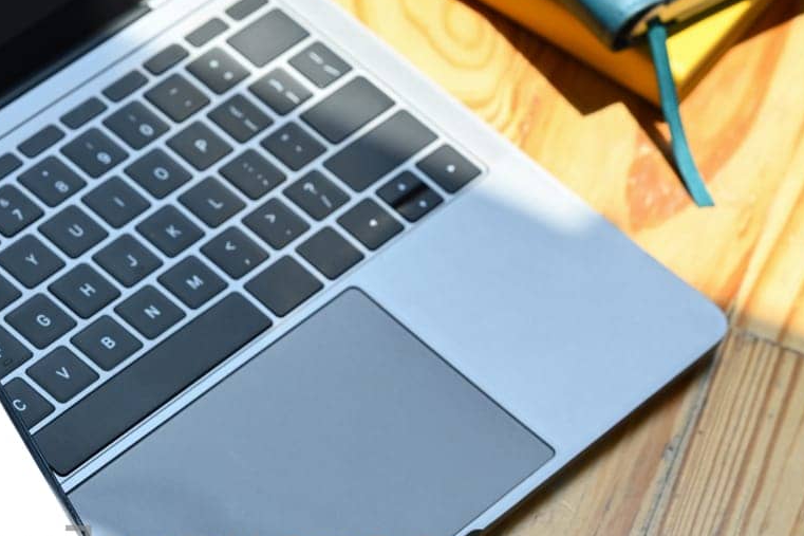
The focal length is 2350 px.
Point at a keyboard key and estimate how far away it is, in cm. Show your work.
Position in the image: (149, 383)
Endpoints: (44, 459), (256, 307)
Size in the image = √((256 - 44)² + (459 - 307)²) = 261 px
Actual size ≈ 8.9 cm
Depth = focal length · actual size / size in the image = 2350 · 8.9 / 261 = 80.1 cm
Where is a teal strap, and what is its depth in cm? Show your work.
Position in the image: (675, 116)
Endpoints: (650, 22), (698, 205)
Size in the image = √((698 - 650)² + (205 - 22)²) = 189 px
Actual size ≈ 7.1 cm
Depth = focal length · actual size / size in the image = 2350 · 7.1 / 189 = 88.3 cm
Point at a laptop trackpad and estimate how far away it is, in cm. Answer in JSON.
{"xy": [303, 485], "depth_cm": 79.0}
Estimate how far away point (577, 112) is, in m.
0.905
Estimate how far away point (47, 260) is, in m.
0.825
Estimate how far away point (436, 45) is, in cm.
91.7
